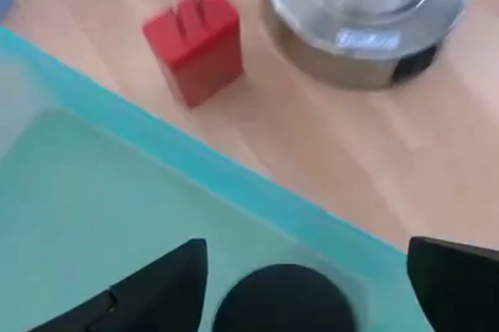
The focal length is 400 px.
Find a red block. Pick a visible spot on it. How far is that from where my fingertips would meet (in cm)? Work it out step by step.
Where the fingertips would meet: at (314, 257), depth ≈ 10.9 cm
Red block: at (195, 42), depth ≈ 20.4 cm
Forward = object depth - fingertip depth = 20.4 - 10.9 = 9.5 cm
Right of the fingertips ≈ -5.1 cm
Down from the fingertips ≈ -9.3 cm
Straight-line distance = √(forward² + right² + down²) = √(9.5² + (-5.1)² + (-9.3)²) = 14.2 cm
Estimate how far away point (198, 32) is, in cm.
20.5
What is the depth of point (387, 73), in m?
0.24
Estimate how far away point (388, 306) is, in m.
0.23
